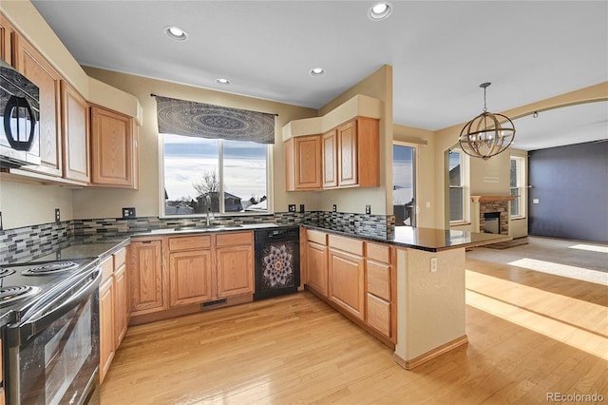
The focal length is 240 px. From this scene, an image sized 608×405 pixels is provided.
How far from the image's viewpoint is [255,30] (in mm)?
2176

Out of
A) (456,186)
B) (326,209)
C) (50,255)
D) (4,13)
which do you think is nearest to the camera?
(4,13)

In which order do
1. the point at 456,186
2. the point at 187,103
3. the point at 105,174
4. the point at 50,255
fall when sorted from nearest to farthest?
the point at 50,255 < the point at 105,174 < the point at 187,103 < the point at 456,186

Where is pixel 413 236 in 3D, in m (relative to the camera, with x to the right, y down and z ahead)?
(1.03, 0.32, 2.28)

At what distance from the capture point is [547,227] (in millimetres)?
7504

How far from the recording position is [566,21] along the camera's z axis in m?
2.07

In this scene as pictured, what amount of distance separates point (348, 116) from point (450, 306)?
7.24 feet

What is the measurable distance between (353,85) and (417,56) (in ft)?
2.67

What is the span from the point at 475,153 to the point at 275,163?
9.09 ft

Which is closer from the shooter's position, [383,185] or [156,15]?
[156,15]

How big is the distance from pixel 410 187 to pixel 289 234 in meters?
3.16

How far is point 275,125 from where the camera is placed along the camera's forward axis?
3.73 metres

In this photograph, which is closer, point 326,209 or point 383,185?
point 383,185

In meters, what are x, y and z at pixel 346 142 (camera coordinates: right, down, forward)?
(0.51, -0.73, 2.95)

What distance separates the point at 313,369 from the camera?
1900 mm

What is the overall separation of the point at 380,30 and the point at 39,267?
9.93ft

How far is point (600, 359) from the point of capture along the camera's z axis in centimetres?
196

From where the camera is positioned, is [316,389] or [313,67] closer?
[316,389]

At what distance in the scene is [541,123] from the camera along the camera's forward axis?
16.0 ft

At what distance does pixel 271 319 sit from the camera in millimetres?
2680

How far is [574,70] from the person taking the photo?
2.85 m

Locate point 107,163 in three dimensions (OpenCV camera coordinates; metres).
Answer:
(-1.97, -0.40, 2.44)

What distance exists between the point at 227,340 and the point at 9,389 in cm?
165
